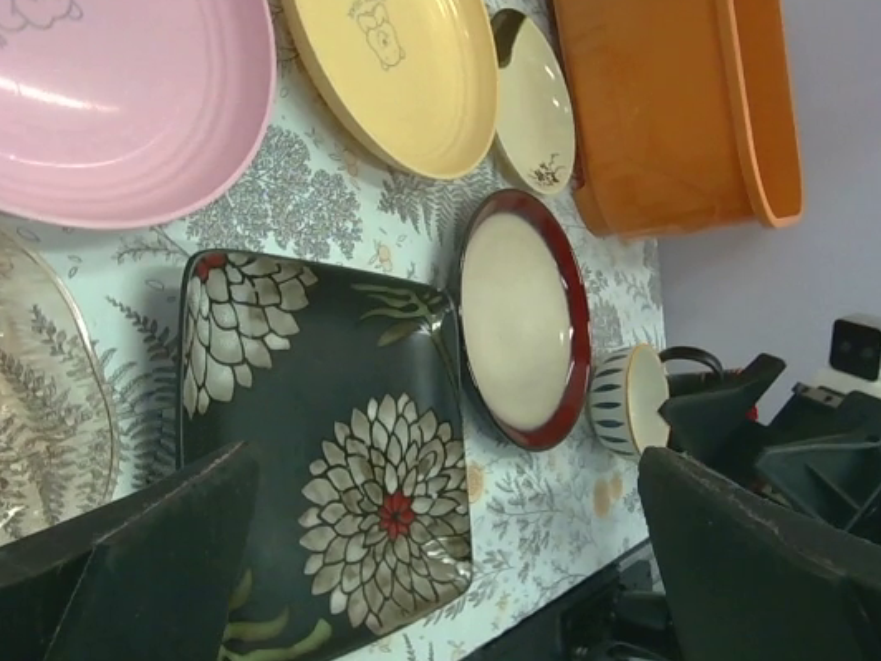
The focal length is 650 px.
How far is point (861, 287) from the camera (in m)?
0.728
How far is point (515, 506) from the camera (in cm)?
50.7
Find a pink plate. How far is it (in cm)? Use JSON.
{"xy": [105, 103], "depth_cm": 26.8}
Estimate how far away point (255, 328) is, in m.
0.308
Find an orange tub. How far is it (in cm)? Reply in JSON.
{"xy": [674, 58], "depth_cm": 53.5}
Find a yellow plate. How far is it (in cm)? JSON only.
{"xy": [394, 48], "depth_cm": 42.1}
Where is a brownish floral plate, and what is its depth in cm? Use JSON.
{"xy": [325, 365], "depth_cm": 34.5}
